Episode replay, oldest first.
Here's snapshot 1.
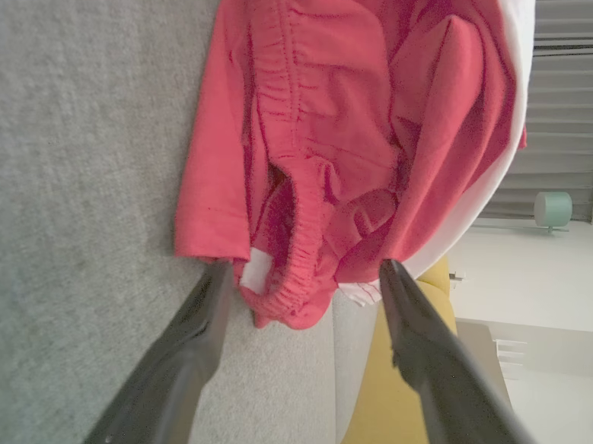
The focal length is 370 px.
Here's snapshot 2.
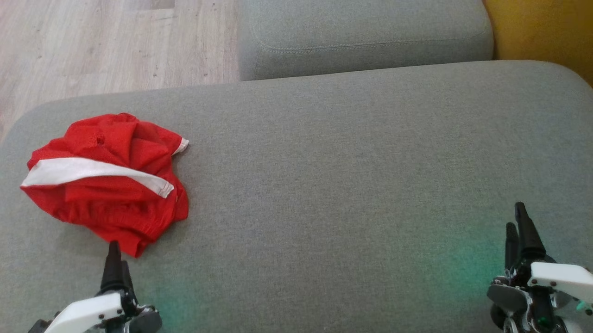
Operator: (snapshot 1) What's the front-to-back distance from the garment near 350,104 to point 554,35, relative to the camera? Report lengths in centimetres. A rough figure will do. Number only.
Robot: 278
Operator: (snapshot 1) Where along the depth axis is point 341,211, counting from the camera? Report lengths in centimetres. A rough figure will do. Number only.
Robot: 16
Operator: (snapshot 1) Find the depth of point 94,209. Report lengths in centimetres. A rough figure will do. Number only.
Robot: 11
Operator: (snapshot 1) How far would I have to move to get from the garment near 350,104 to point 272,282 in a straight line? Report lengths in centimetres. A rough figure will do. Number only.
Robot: 8
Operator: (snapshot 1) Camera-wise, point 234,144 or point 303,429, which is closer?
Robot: point 234,144
